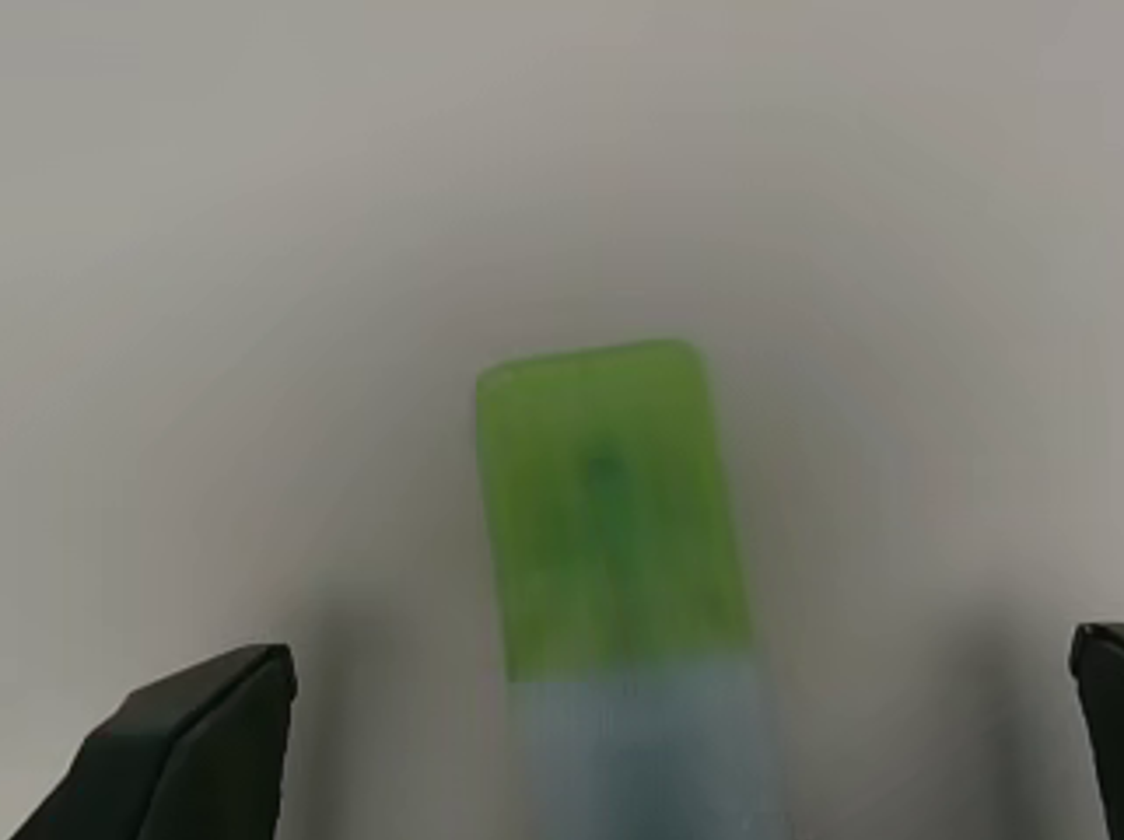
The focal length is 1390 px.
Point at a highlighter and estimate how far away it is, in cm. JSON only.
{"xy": [646, 768], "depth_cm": 13.8}
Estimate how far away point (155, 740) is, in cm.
9.9
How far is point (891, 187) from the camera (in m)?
0.158
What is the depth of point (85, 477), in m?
0.159
